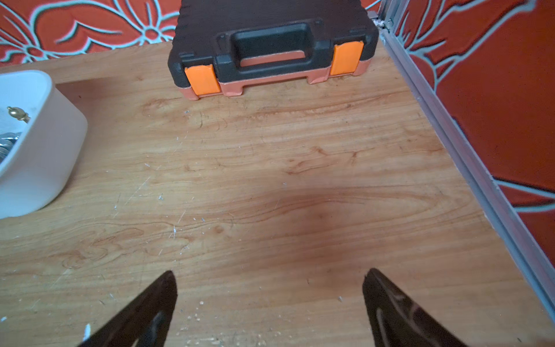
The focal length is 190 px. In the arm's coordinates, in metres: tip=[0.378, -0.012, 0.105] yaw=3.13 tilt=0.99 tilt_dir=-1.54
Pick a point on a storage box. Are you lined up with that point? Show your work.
Storage box: pixel (51, 143)
Spot straight below the gripper: (279, 285)
Error right in the image ≈ -0.249 m
Error up in the image ≈ 0.124 m
Image right, in the arm's axes = (cos(yaw), sin(yaw)) = (cos(3.13), sin(3.13)) = (-1.000, 0.012)
Image up, in the arm's axes = (-sin(yaw), cos(yaw)) = (-0.012, -1.000)
Move = error right × image right + error up × image up = -0.249 × (-1.000, 0.012) + 0.124 × (-0.012, -1.000) = (0.248, -0.127) m
New position = tip + move = (0.378, -0.012) + (0.248, -0.127) = (0.626, -0.139) m
Length of the move = √(0.248² + (-0.127)²) = 0.279 m
Lined up (within 0.02 m)? 0.279 ≥ 0.02, so no
